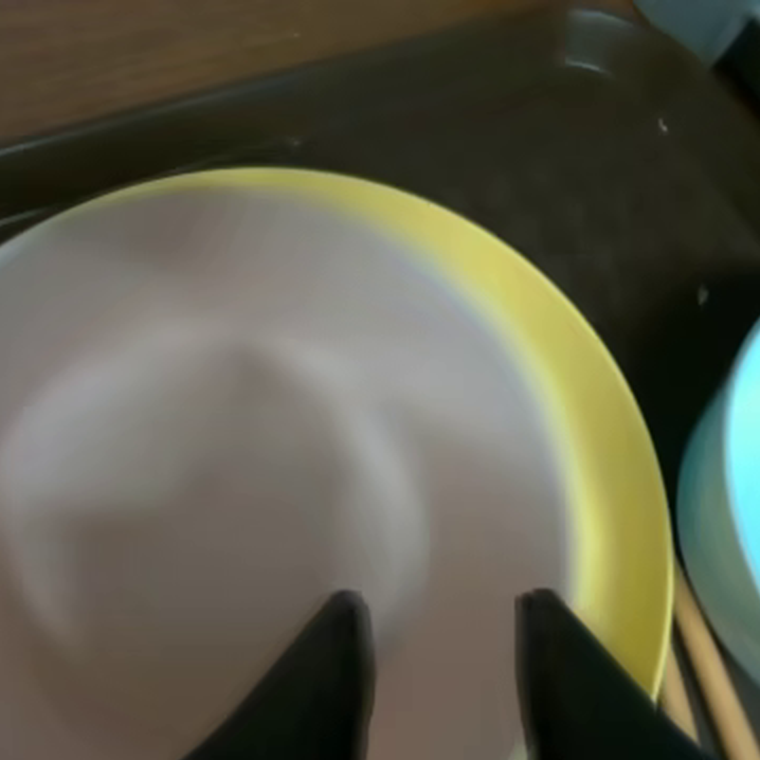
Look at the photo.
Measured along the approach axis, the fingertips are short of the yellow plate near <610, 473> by 77 mm.
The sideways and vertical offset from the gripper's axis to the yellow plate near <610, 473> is 46 mm to the right and 26 mm down.
